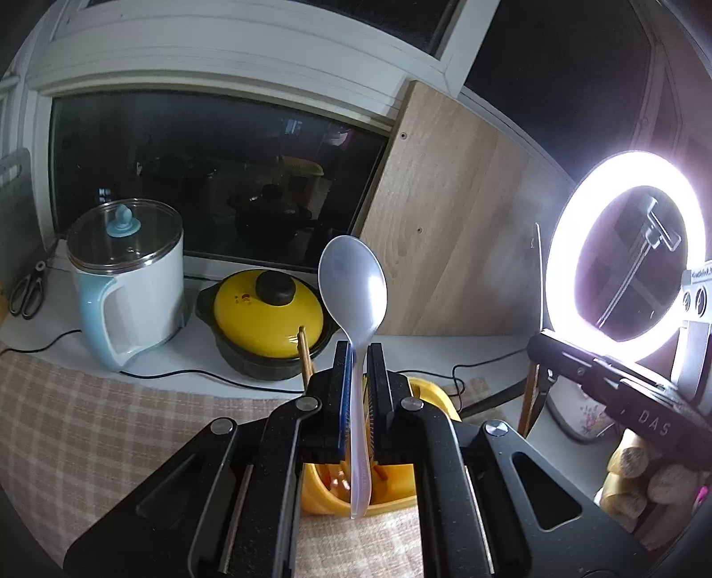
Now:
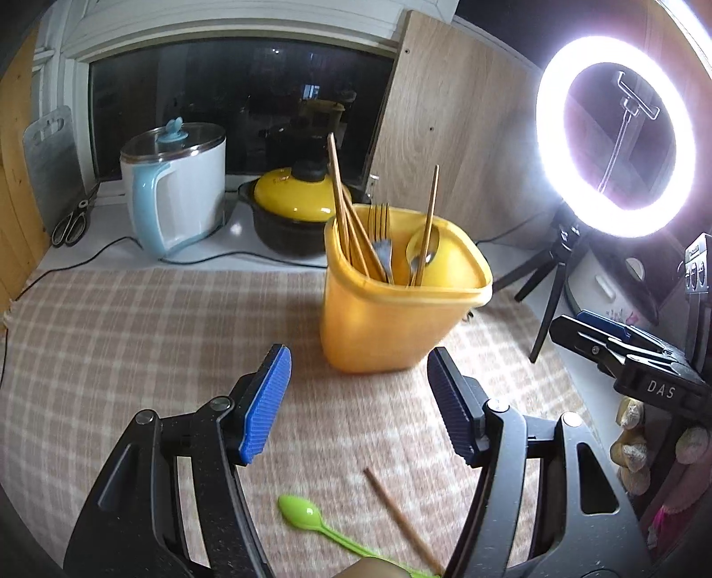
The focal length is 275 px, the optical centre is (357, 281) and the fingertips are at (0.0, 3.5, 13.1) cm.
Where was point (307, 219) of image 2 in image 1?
[269, 355]
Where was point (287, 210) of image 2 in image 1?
[248, 340]
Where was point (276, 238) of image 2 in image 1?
[238, 363]
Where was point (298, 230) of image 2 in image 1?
[259, 364]
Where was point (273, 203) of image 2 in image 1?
[233, 329]
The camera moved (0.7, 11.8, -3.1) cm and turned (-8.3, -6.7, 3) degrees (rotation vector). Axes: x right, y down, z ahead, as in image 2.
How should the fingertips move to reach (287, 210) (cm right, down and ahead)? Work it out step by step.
Match in image 1: (248, 340)
Lens distortion: too large to triangulate
Depth by eye ~ 32.9 cm
Right of the camera ~ -8.7 cm
Down from the camera ~ -8.9 cm
From the fingertips = (right, down, depth) - fingertips = (-8.7, -8.9, 32.9) - (0.0, 3.5, 13.1) = (-8.7, -12.4, 19.8) cm
Would the fingertips close on that exact spot? no
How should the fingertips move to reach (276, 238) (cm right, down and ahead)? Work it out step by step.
Match in image 1: (238, 363)
Lens distortion: too large to triangulate
Depth by eye ~ 35.8 cm
Right of the camera ~ -11.0 cm
Down from the camera ~ -5.7 cm
From the fingertips = (right, down, depth) - fingertips = (-11.0, -5.7, 35.8) - (0.0, 3.5, 13.1) = (-11.0, -9.2, 22.7) cm
Would the fingertips close on that exact spot? no
